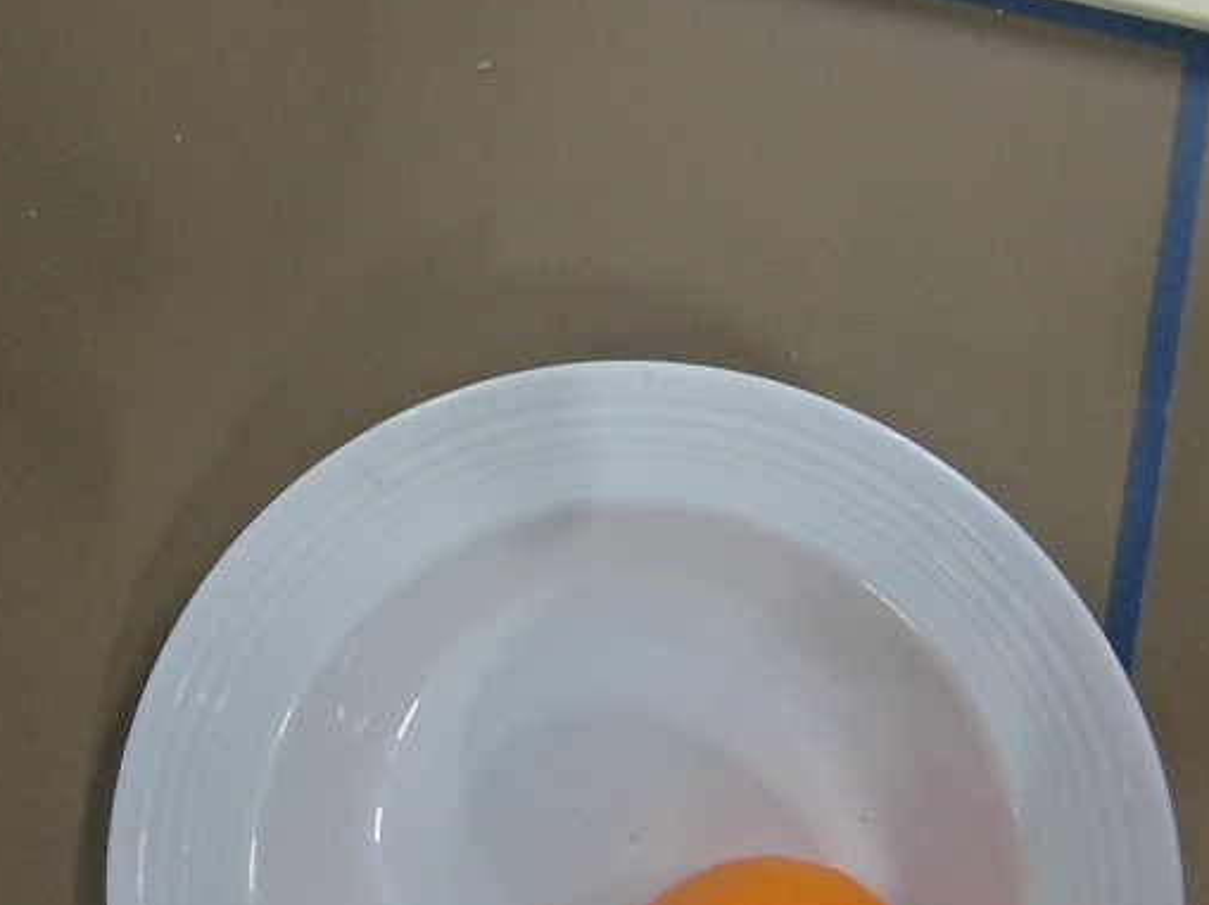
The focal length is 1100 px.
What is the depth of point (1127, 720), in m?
0.278
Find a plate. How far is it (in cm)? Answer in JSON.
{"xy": [597, 630], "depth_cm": 26.9}
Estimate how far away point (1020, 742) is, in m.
0.289
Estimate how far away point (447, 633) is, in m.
0.261
